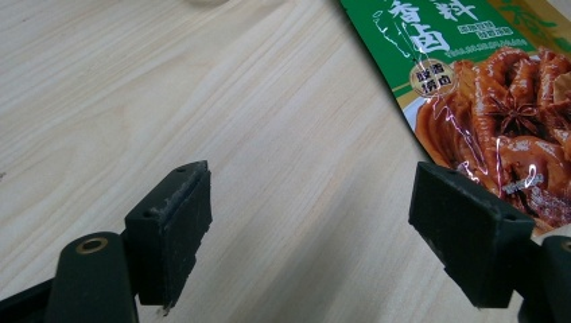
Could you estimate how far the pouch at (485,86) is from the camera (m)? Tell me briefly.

0.161 m.

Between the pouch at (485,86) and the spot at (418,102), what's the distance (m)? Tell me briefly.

Roughly 0.039 m.

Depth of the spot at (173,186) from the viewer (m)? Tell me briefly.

0.076 m, roughly.

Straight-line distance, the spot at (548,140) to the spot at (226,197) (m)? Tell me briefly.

approx 0.164 m

